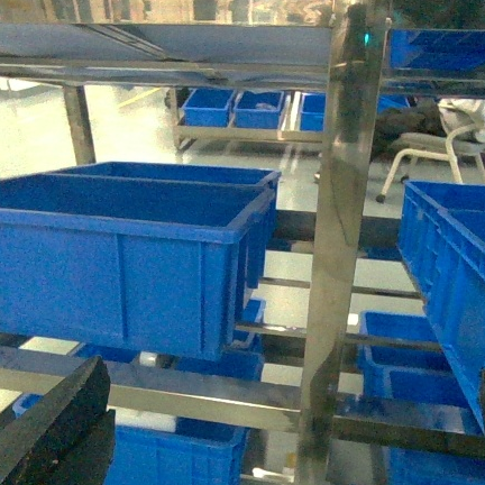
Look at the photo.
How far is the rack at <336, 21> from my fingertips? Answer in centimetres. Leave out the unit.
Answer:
29.2
